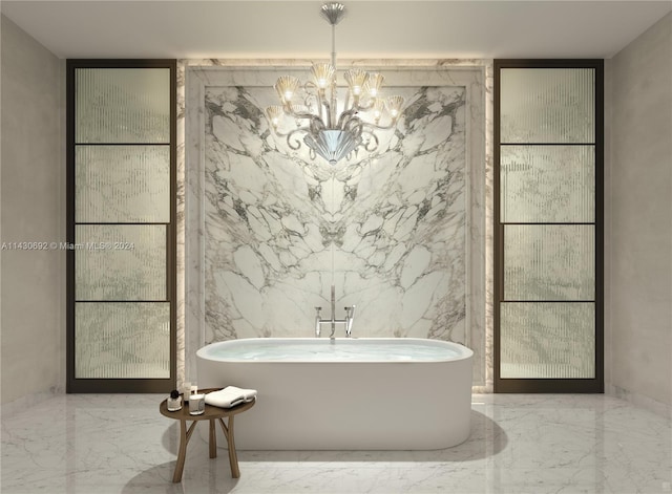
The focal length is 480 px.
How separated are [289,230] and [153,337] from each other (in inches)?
58.4

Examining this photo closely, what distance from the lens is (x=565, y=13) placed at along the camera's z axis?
3.38 m

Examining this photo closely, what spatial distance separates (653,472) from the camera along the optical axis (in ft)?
8.54

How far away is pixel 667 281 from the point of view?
3.43 metres

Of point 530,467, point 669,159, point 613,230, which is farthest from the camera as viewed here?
point 613,230

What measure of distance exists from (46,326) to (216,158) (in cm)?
197

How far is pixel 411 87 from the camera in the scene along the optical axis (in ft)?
13.7

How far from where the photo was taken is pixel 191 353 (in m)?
4.17

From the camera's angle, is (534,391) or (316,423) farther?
(534,391)

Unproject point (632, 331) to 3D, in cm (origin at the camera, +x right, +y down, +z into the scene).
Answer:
(236, 68, 384)

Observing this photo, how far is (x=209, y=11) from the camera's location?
338 centimetres

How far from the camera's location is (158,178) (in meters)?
4.14

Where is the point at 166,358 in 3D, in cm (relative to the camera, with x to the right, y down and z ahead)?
(-146, 96, 414)

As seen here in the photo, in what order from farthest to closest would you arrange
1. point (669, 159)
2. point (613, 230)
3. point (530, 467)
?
point (613, 230) → point (669, 159) → point (530, 467)

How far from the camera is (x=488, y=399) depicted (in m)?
3.98

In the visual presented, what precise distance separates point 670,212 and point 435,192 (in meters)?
1.70

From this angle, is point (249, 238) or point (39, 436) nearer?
point (39, 436)

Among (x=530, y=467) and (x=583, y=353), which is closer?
(x=530, y=467)

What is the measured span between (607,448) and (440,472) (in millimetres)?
1123

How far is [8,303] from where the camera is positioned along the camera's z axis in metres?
3.47

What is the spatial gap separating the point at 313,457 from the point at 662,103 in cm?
346

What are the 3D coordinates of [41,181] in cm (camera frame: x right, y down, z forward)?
(-237, -52, 388)

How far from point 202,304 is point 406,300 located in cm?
177
